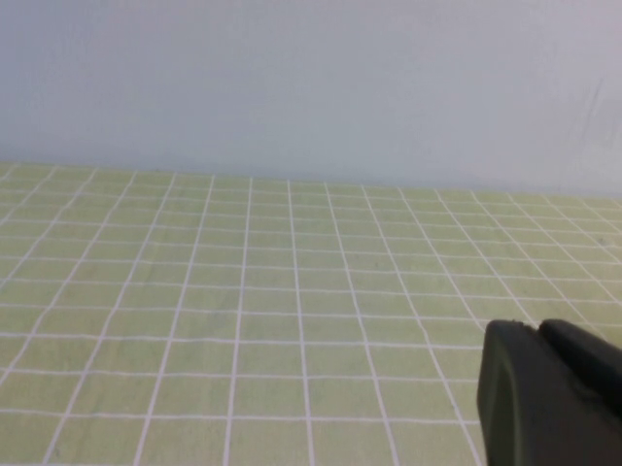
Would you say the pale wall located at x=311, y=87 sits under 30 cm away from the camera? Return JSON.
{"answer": false}
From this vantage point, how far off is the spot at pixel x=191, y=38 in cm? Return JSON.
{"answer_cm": 71.9}
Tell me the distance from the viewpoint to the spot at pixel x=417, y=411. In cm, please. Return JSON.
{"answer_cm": 39.3}
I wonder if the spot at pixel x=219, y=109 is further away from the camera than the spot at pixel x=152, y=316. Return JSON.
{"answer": true}
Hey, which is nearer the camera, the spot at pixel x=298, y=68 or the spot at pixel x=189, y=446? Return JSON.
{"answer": "spot at pixel x=189, y=446"}
